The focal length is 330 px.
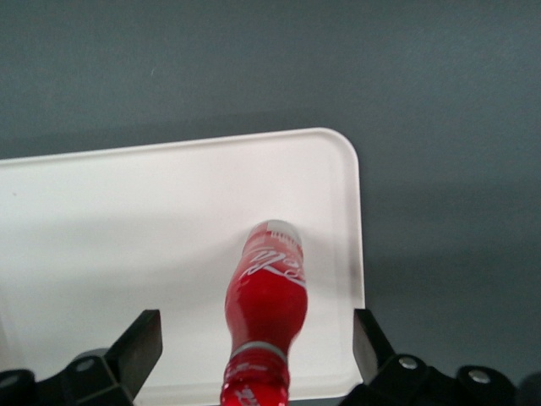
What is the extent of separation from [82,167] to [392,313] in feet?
1.074

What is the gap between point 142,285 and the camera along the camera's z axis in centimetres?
31.8

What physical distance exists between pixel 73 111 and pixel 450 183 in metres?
0.348

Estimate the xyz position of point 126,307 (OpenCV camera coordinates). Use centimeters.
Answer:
(-14.8, 10.4, 32.3)

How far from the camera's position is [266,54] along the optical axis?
27.7 cm

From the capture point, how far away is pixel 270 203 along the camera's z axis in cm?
30.0

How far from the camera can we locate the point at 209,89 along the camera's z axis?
0.931 feet

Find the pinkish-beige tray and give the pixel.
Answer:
(128,212)

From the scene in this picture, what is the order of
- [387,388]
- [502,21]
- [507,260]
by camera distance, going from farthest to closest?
1. [507,260]
2. [502,21]
3. [387,388]

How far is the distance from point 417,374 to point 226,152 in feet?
0.779

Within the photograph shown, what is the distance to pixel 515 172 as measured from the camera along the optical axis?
0.294 m

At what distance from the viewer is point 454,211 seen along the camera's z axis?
0.301 m

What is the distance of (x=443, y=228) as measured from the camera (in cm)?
30.5

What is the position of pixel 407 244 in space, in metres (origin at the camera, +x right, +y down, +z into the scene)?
(0.127, 0.039, 0.308)

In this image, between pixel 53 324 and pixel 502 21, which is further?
pixel 53 324

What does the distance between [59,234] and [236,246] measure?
170 mm

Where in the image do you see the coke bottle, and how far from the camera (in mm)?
(266, 314), 163 mm

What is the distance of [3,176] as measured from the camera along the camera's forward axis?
0.981ft

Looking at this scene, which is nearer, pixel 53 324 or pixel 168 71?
pixel 168 71
